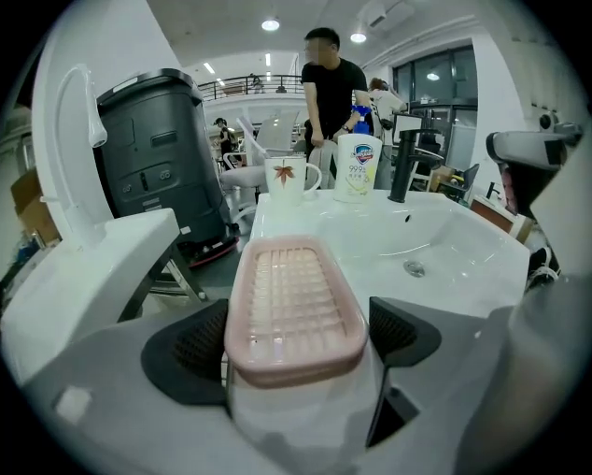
How far is the spot at (249, 285) from where the picture was taken? Use meters. Roughly is fine.
0.11
In this image, which is closer: the spot at (398, 310) or the spot at (204, 176)?
spot at (398, 310)
Give me the depth of the spot at (210, 162). Use meters. Roughly is fine.
0.73
dist the spot at (224, 177) to the spot at (398, 310)? Use meters. Roughly is fine.
1.14
The spot at (249, 285) from the spot at (210, 162), distance? Use meters. Roughly is fine.
0.93
